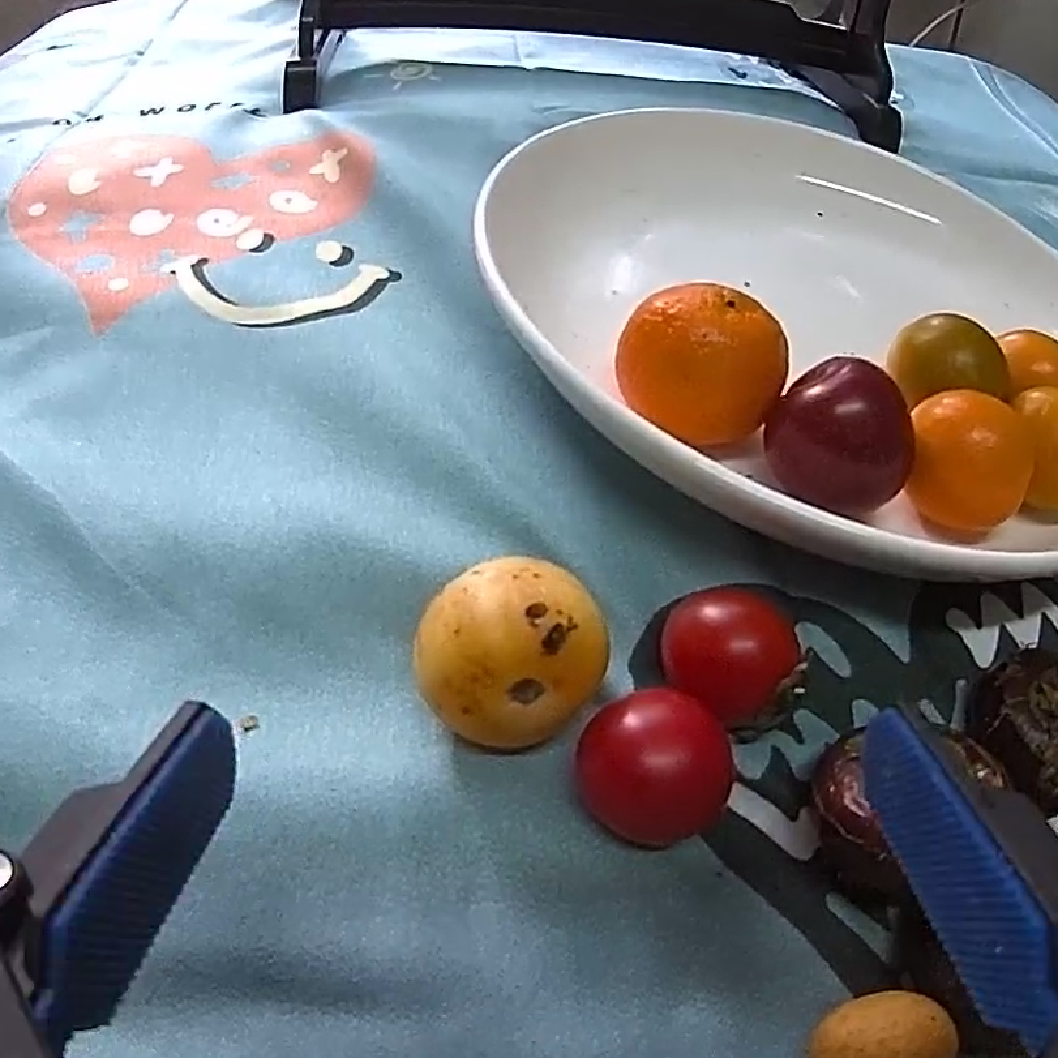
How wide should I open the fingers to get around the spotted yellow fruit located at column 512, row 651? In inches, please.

approx. 1.5 inches

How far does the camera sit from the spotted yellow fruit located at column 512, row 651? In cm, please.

approx. 14.5 centimetres

